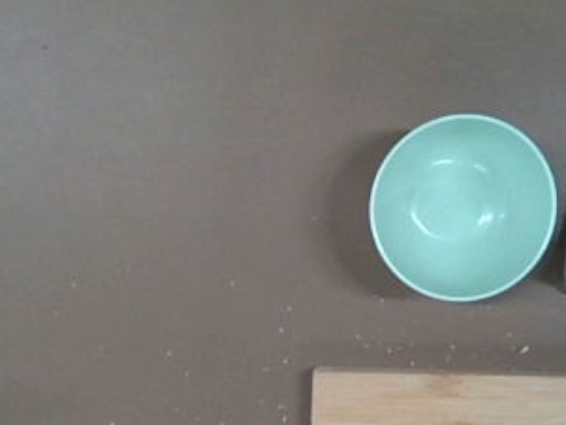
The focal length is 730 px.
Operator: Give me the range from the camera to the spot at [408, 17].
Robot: 20.4 inches
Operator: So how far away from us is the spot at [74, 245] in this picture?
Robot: 20.9 inches
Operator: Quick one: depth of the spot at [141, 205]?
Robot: 20.8 inches
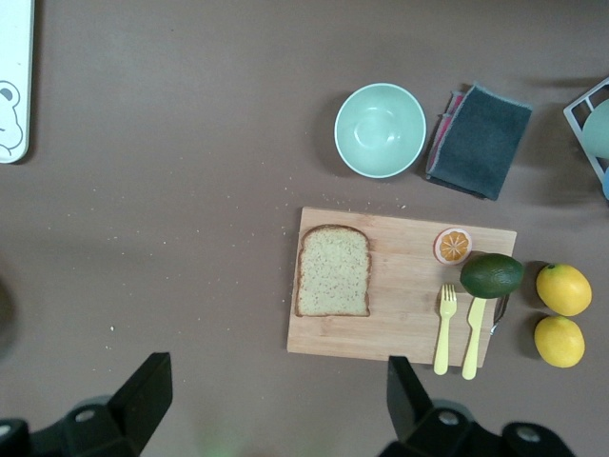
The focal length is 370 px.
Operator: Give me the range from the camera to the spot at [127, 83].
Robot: 19.9 inches
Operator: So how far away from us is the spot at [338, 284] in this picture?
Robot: 22.0 inches
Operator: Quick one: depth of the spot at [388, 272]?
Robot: 22.2 inches
